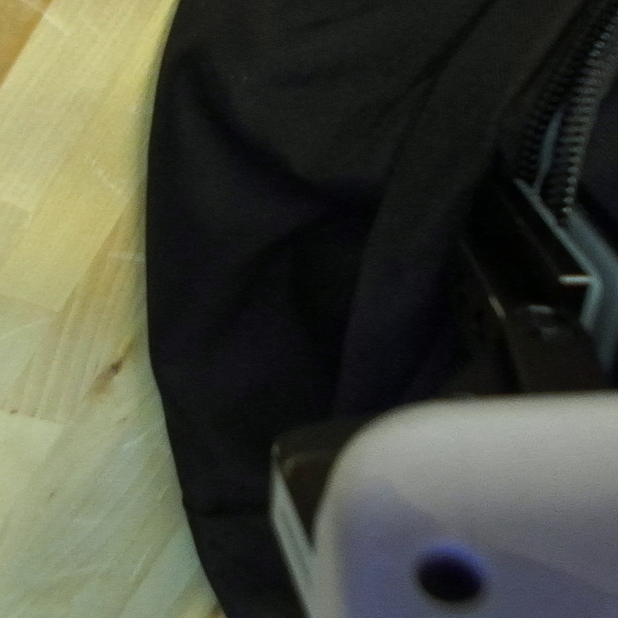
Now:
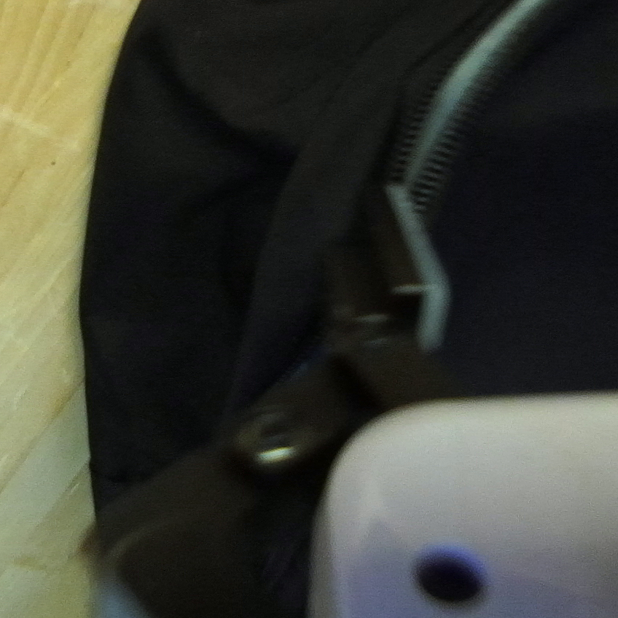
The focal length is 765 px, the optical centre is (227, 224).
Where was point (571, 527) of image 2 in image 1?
on the gripper
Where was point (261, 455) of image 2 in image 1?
on the gripper
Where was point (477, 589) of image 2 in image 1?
on the gripper
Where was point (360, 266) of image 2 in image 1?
on the gripper
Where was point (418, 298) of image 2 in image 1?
on the gripper
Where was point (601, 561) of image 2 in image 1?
on the gripper
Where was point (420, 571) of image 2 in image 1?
on the gripper
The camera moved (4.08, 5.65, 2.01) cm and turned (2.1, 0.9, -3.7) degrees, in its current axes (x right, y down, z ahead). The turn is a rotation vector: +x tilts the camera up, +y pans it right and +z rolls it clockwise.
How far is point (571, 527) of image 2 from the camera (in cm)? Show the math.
In image 1: it moves with the camera, so can't triangulate
Estimated depth ≈ 7.3 cm
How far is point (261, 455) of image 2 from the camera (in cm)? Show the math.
In image 1: it moves with the camera, so can't triangulate
Estimated depth ≈ 10.6 cm
